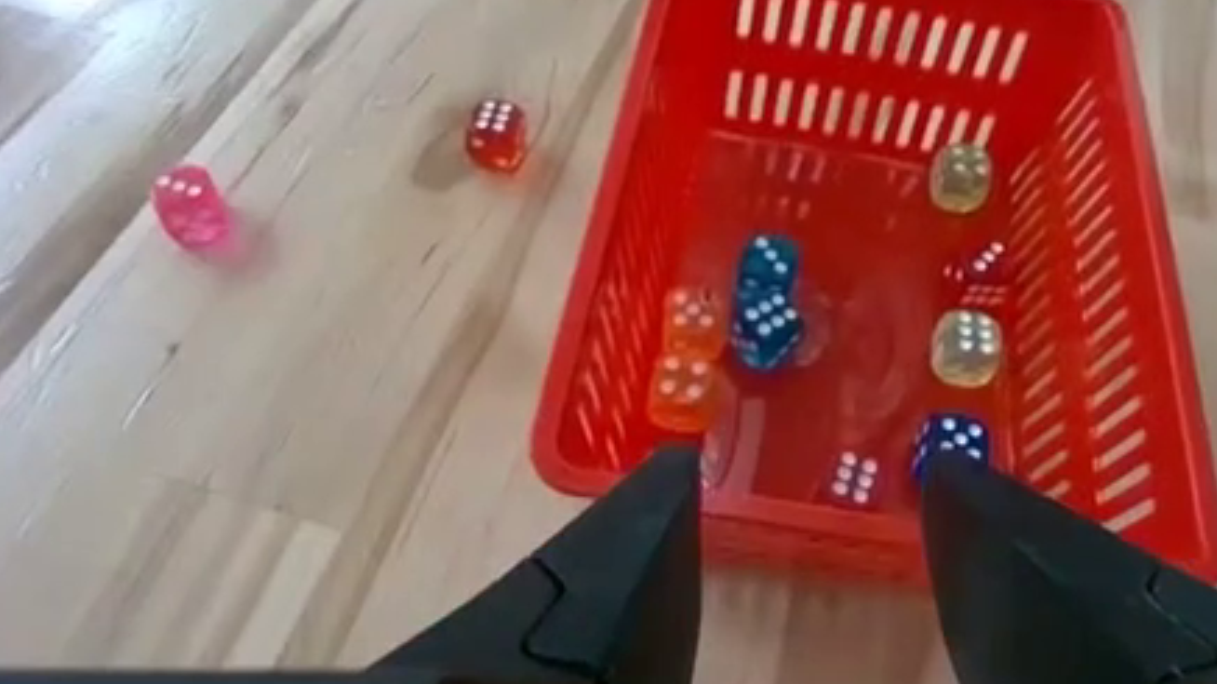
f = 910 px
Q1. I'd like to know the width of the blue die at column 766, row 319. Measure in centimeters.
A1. 1.6 cm wide.

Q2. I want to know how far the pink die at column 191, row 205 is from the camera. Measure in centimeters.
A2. The camera is 21.8 cm from the pink die at column 191, row 205.

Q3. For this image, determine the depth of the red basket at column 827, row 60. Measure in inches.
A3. Depth: 9.6 in.

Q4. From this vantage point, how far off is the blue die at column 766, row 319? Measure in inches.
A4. Roughly 8.3 in from the viewpoint.

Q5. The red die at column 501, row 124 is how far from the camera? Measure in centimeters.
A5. Somewhere near 24.0 cm.

